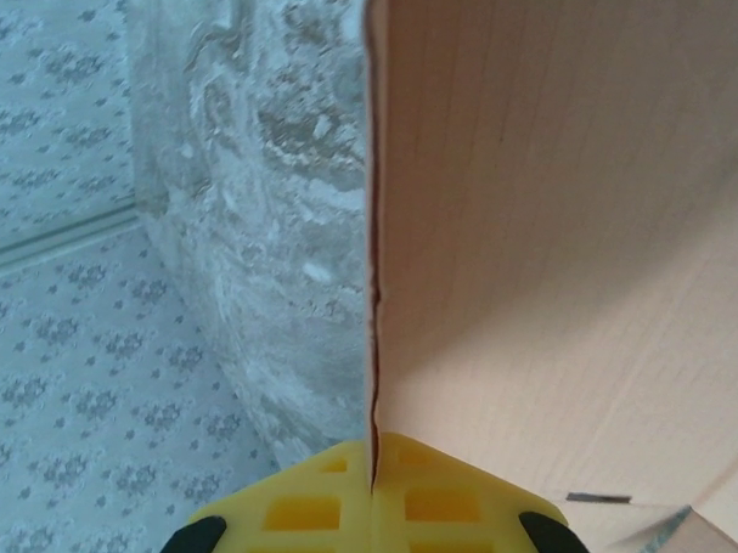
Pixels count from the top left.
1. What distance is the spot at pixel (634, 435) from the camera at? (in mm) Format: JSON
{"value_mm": 136}
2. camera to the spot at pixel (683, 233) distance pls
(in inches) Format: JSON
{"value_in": 4}
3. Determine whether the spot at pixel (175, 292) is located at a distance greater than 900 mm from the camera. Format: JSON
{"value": false}
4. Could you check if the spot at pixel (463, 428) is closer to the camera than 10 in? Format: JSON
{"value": true}
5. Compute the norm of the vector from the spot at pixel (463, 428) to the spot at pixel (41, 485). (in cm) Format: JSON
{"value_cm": 67}
